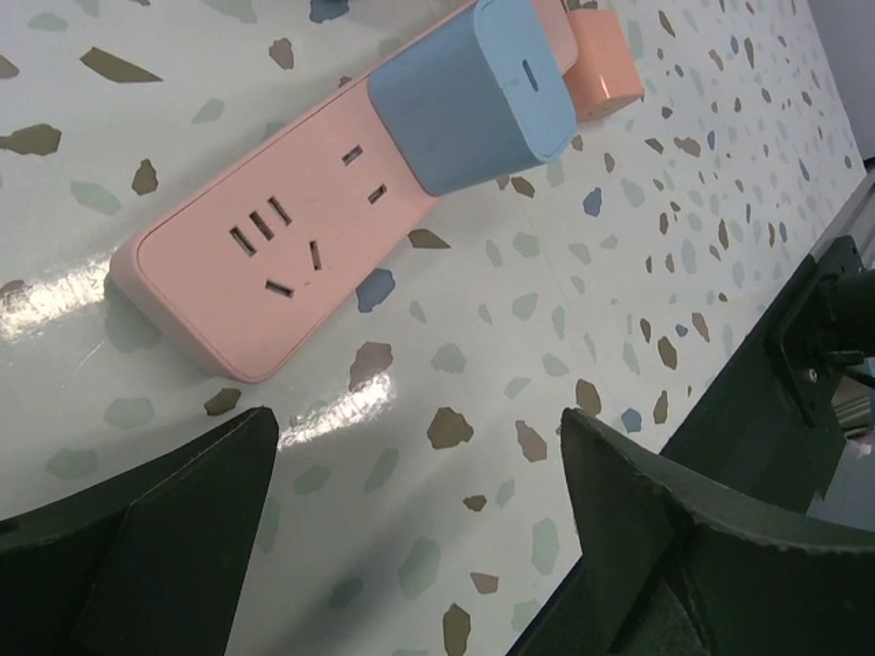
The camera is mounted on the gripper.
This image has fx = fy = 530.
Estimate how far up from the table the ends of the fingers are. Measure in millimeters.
30

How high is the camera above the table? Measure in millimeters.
157

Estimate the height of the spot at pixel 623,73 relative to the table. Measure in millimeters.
31

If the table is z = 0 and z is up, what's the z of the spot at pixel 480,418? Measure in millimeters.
0

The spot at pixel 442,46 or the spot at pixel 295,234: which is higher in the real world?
spot at pixel 442,46

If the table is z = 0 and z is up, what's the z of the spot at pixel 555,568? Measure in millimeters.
0

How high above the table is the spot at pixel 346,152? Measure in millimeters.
29

